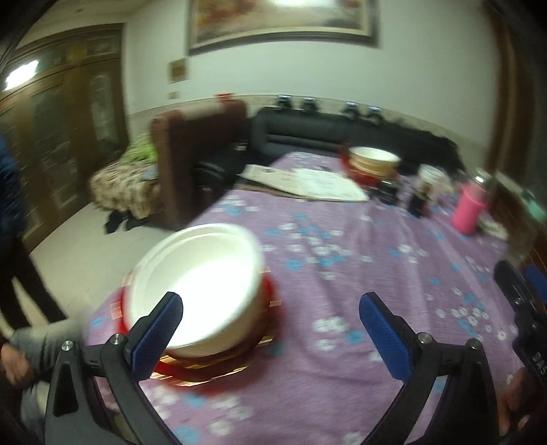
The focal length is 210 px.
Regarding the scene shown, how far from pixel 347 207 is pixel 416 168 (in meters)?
1.276

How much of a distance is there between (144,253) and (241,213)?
1321 millimetres

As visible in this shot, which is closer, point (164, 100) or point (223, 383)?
point (223, 383)

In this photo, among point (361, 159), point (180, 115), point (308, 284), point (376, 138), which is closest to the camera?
point (308, 284)

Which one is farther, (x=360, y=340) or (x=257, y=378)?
(x=360, y=340)

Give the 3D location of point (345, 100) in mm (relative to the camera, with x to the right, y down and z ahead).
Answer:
(620, -1076, 1431)

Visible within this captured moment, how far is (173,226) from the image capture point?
5.000 feet

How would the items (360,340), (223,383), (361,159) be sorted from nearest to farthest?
(223,383), (360,340), (361,159)

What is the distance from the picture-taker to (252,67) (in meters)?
1.527

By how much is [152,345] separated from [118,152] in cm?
348.3

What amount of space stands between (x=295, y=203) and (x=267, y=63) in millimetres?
1743

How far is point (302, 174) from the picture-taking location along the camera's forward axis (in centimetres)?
59.5

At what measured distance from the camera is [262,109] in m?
1.610

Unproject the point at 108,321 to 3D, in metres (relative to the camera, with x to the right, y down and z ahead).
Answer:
(-0.223, 0.124, 0.206)

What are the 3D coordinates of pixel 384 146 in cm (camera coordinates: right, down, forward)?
(84.4, -62.3, 131.4)

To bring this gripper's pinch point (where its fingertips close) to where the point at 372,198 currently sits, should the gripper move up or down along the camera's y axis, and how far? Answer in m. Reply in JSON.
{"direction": "up", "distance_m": 0.121}

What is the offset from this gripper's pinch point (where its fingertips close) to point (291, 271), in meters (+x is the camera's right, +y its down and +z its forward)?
(0.031, 0.027, 0.190)

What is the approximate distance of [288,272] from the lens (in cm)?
31.9

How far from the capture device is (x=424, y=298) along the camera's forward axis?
0.266 m

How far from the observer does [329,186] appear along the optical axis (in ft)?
1.828

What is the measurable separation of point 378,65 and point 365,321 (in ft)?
6.238

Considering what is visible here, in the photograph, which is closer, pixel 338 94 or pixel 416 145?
pixel 416 145

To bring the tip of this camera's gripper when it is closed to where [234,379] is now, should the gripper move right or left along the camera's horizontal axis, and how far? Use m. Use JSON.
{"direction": "left", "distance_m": 0.039}

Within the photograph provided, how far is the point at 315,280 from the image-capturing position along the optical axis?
1.006 ft

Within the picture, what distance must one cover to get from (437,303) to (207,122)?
1600 mm

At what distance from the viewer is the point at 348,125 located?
1.368 m

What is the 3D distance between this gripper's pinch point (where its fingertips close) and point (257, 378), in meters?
0.138
